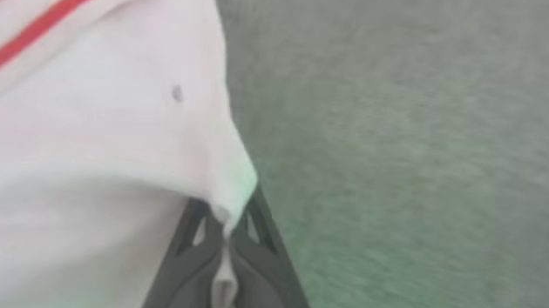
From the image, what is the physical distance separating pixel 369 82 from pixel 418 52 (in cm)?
1.9

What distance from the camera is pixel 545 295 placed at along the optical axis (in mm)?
137

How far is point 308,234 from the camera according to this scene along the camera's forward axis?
0.128 metres

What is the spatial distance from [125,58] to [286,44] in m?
0.050

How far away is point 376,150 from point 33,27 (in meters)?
0.103

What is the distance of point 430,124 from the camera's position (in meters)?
0.136

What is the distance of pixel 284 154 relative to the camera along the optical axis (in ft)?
0.423

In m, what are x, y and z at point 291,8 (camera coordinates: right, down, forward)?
(0.005, -0.046, 0.134)

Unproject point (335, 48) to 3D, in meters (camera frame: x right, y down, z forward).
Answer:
(0.018, -0.033, 0.134)

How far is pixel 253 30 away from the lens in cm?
13.1

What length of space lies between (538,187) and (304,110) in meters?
0.073

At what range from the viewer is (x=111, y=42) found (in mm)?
110

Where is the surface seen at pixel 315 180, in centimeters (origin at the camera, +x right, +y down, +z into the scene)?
(1.1, 0.8, 13.0)

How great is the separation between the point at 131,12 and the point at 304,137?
62mm

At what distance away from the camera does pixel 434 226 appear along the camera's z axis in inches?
5.26

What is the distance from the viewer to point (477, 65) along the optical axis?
14.1 cm

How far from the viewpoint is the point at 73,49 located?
0.108 m
